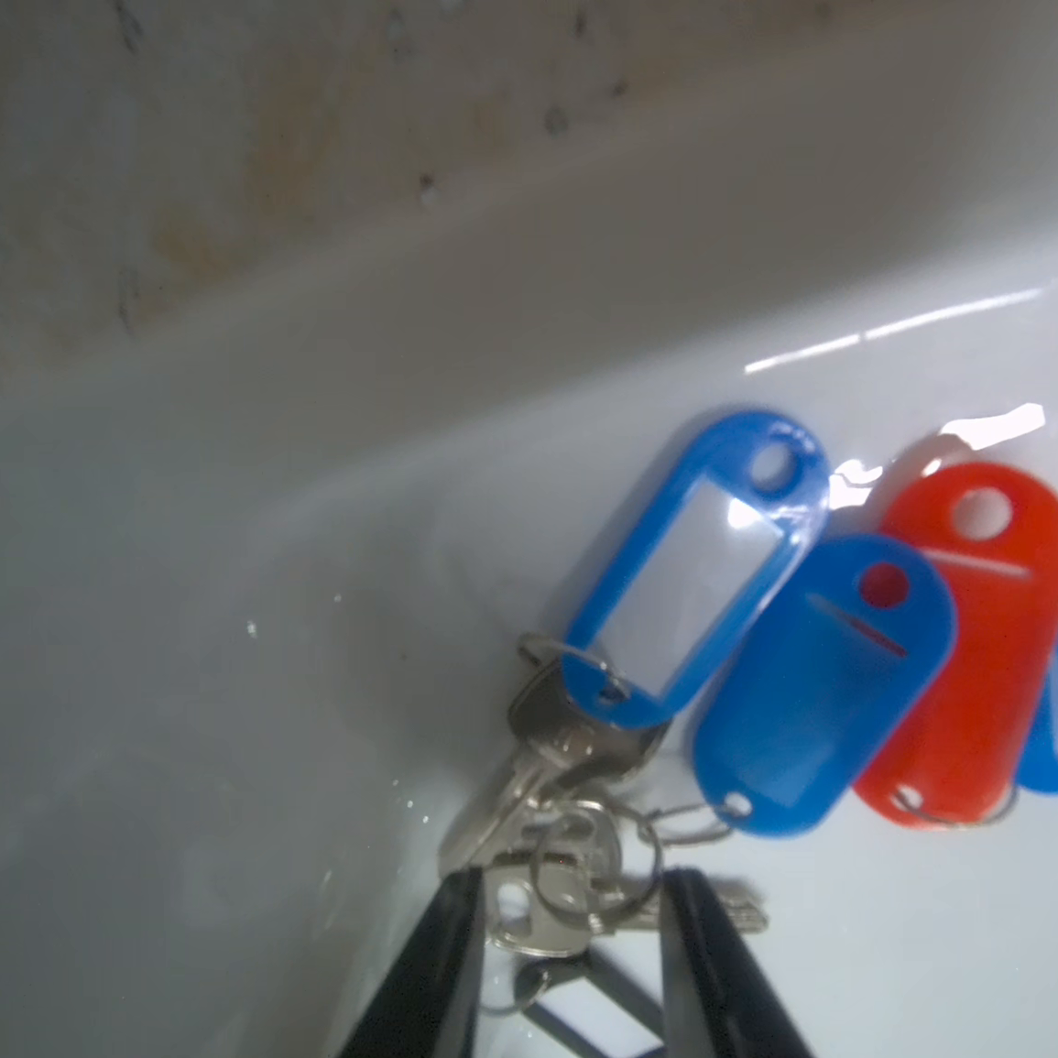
- Which way, right or left, should the blue tag at pixel (845,654) be pushed, as seen from the camera, to bring it to the middle of the picture?
1: left
2: right
- 1
- Which direction of camera yaw, right or left, would bring the red tag at pixel (936,780) closer to the middle of the image?
1: right
2: left
- 1
- Which side should I shove the red tag at pixel (936,780) from, right or left, so it slides out of the frame across the more distant side edge?
1: right
2: left
- 1
